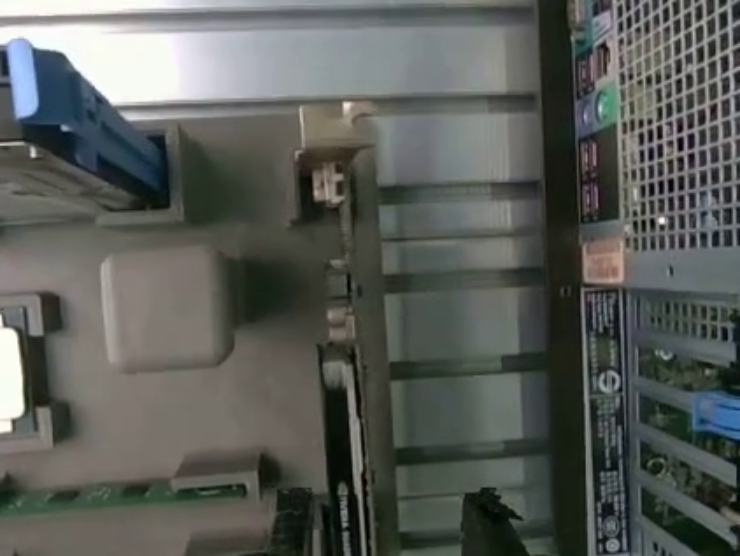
Distance of the gpu at (x=348, y=432) from the lens in cm? No need to be exact. Answer: around 23 cm
Which of the point at (x=451, y=109) or the point at (x=665, y=72) is the shorter distance from the camera? Answer: the point at (x=665, y=72)
Straight-line distance, the point at (x=665, y=72) to the gpu at (x=348, y=432) in cm? No need to be exact. Answer: around 16 cm
Give me the depth of the point at (x=479, y=246). Measure in cm. No need to be exact. Answer: around 32 cm
Estimate how far from the lens the point at (x=235, y=156) is. Measure in cm. No need to be exact. Answer: around 30 cm
